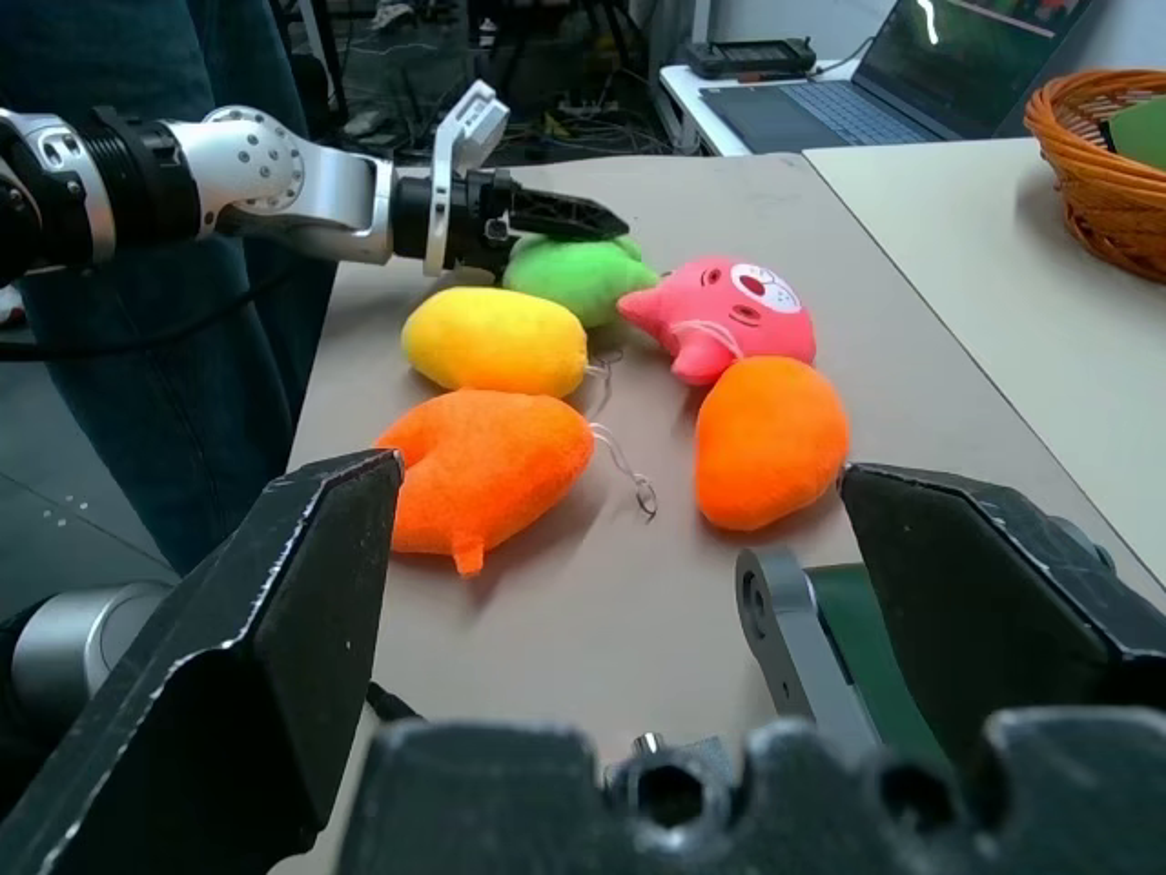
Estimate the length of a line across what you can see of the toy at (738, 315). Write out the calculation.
Actual size ≈ 8.4 cm
Edges: (647, 333), (801, 303)
Size in the image = √((801 - 647)² + (333 - 303)²) = 157 px
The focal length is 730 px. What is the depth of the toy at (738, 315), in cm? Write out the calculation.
Depth = focal length × actual size / size in the image = 730 × 8.4 / 157 = 39.1 cm
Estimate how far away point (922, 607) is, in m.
0.084
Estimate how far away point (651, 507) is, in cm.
33.4
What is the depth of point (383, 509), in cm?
9.6
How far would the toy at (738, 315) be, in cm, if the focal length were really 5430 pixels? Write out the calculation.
Depth = focal length × actual size / size in the image = 5430 × 8.4 / 157 = 290.5 cm
